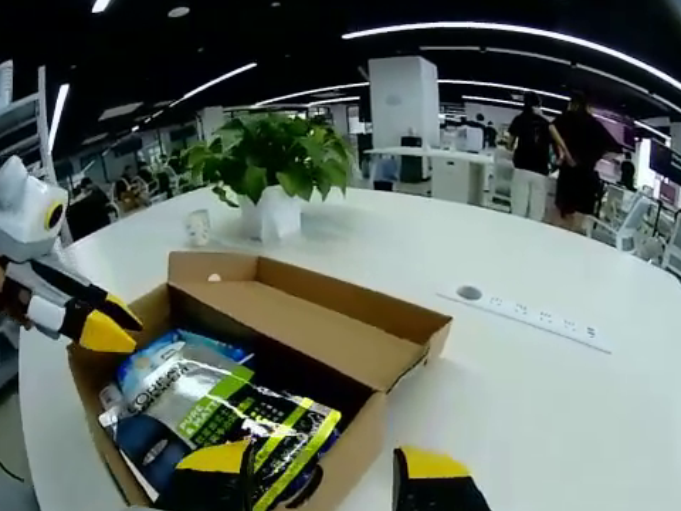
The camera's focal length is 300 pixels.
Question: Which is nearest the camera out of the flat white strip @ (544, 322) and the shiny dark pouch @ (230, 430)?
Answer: shiny dark pouch

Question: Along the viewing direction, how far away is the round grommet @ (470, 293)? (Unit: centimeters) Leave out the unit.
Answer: 43.3

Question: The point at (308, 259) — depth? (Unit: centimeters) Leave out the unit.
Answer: 57.0

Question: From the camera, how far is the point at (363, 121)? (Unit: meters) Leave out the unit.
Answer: 5.540

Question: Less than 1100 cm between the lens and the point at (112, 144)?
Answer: Yes.

